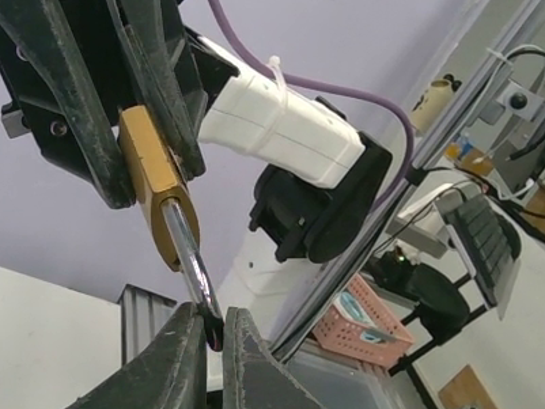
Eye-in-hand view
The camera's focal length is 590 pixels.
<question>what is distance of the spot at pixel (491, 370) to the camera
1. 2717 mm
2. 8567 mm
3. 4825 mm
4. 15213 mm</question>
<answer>1</answer>
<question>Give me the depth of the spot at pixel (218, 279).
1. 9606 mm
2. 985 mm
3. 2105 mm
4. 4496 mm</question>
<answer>2</answer>
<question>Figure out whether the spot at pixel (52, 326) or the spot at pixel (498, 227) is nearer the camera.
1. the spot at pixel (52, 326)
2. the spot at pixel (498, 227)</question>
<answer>1</answer>
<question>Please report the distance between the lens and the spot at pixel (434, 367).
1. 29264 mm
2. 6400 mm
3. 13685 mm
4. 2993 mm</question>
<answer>4</answer>
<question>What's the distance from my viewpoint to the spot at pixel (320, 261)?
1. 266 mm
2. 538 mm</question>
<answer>2</answer>
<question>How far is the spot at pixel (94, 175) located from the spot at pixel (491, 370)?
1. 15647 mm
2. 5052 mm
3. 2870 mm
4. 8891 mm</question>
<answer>3</answer>
